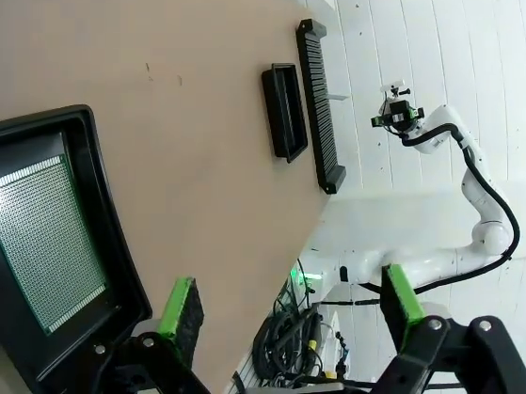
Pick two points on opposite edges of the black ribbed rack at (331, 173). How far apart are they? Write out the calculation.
Real size ≈ 48.4 cm
Edges: (309, 19), (333, 194)
Size in the image = √((333 - 309)² + (194 - 19)²) = 177 px
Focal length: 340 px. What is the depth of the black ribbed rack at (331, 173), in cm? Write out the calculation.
Depth = focal length × real size / size in the image = 340 × 48.4 / 177 = 93.0 cm
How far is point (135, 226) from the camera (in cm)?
29.8
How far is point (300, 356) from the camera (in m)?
1.047
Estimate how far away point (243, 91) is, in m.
0.533
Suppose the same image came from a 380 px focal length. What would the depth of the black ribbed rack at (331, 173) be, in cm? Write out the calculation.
Depth = focal length × real size / size in the image = 380 × 48.4 / 177 = 103.9 cm
